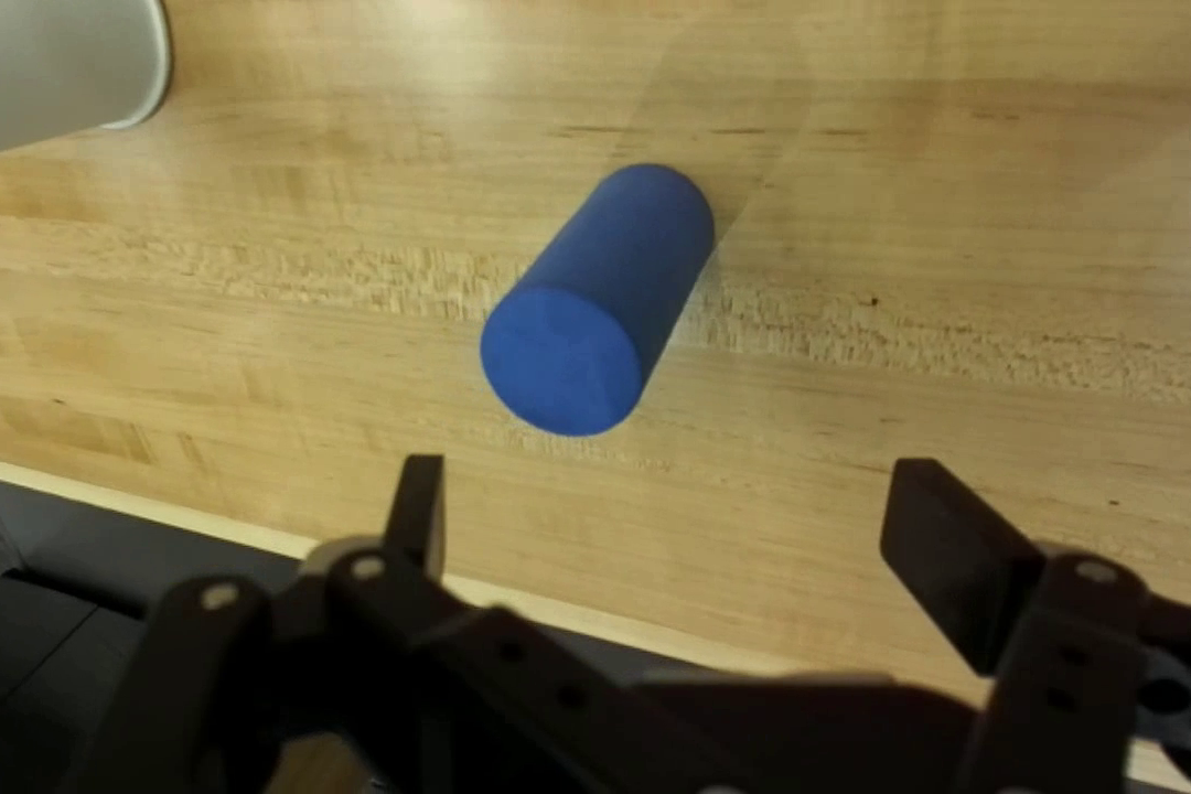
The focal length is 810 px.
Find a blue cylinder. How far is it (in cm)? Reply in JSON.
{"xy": [579, 326], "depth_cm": 16.4}
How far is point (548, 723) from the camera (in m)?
0.079
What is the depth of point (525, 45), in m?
0.215
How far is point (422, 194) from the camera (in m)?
0.254
